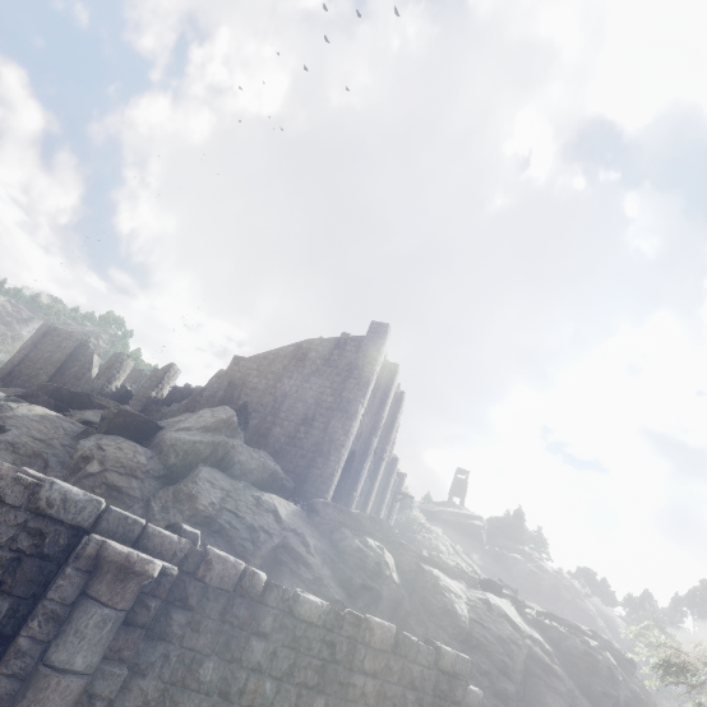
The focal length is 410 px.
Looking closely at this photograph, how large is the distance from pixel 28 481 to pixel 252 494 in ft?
42.4

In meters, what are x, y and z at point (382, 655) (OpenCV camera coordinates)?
(0.52, 5.62, 7.85)

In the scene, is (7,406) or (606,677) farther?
(7,406)

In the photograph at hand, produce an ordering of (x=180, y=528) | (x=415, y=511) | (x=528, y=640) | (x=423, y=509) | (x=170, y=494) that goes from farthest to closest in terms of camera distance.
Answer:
(x=423, y=509) → (x=415, y=511) → (x=528, y=640) → (x=170, y=494) → (x=180, y=528)

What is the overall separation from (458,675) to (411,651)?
1547 millimetres

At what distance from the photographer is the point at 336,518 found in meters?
18.8

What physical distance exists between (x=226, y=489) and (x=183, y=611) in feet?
36.4

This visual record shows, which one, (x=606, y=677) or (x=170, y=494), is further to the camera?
(x=606, y=677)

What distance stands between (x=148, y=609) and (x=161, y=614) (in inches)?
19.7

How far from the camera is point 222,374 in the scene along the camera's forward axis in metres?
28.9

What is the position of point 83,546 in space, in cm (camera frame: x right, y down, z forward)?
(-333, 239, 508)

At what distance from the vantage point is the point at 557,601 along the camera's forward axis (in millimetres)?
59436

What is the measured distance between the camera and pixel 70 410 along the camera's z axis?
2393 cm

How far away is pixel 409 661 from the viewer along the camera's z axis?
8185mm

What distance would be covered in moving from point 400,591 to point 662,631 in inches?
2141

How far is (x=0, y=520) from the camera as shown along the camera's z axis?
4904 millimetres

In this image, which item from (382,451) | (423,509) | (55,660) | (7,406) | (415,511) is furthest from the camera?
(423,509)

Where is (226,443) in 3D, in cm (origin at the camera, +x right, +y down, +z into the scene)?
(-590, 418, 1897)

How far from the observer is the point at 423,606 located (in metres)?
16.8

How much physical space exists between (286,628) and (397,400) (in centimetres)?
2843

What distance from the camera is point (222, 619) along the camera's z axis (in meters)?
6.28

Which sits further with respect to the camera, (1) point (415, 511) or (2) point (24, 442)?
(1) point (415, 511)

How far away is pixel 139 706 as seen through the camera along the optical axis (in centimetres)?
550
